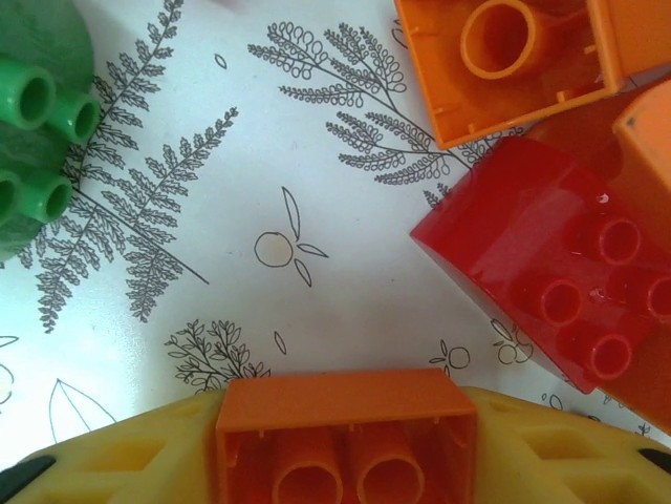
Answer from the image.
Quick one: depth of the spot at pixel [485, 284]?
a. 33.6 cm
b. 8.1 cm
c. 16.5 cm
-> b
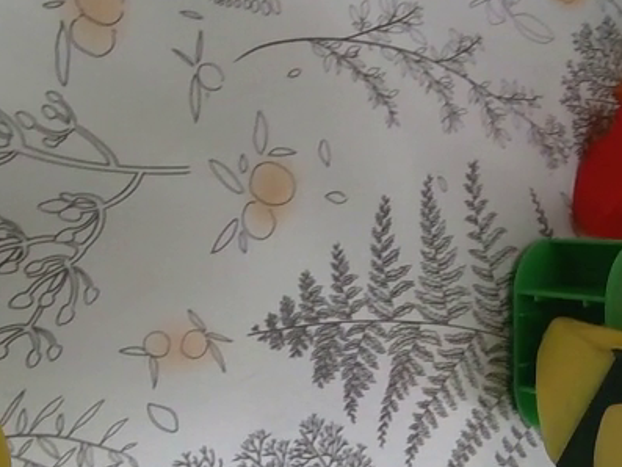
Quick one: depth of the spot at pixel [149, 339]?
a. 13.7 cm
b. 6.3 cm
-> a
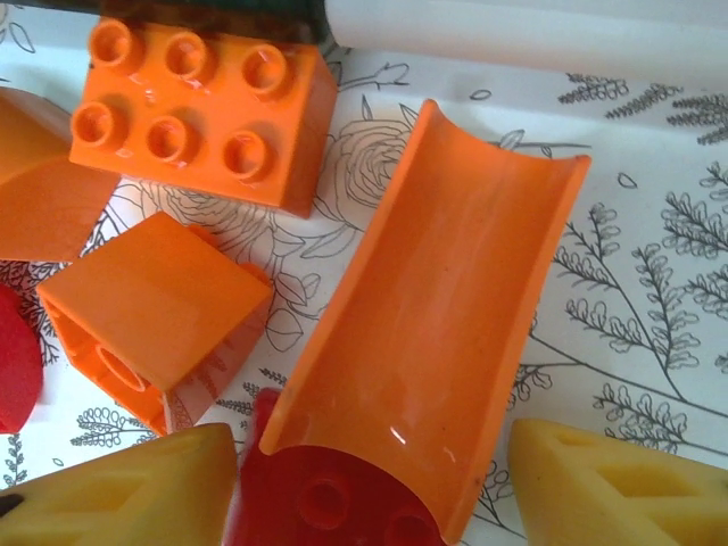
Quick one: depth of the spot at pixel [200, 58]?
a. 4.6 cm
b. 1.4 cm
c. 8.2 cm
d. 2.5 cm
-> c
